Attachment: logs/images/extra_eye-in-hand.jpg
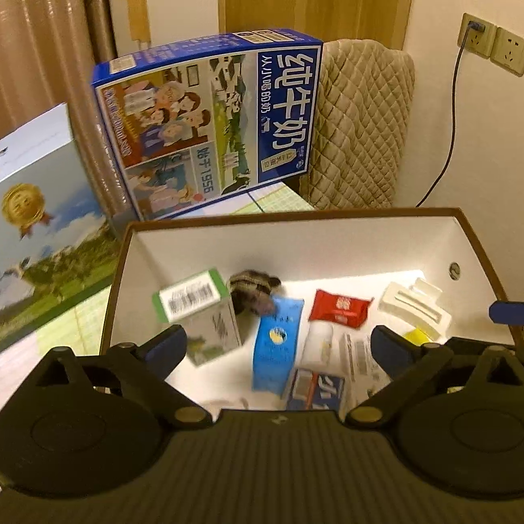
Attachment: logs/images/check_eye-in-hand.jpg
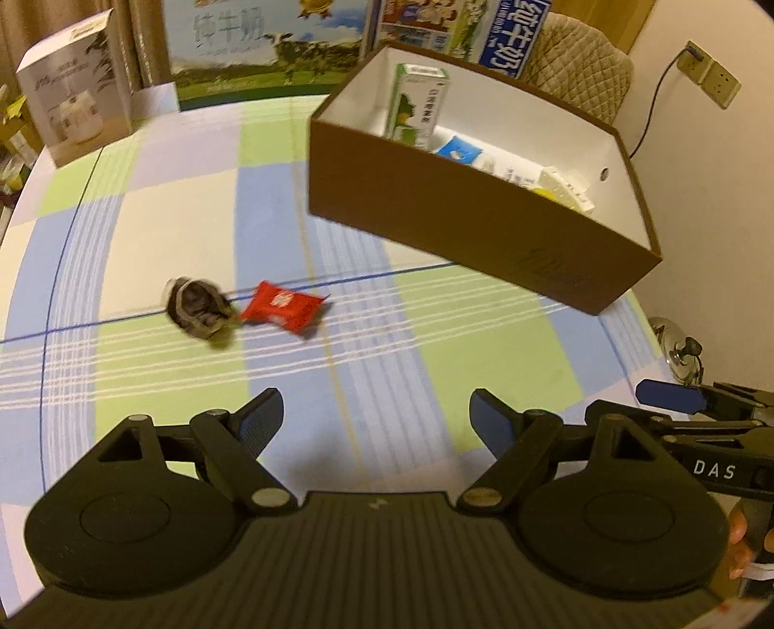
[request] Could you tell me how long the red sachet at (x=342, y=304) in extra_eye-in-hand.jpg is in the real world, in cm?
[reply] 6 centimeters.
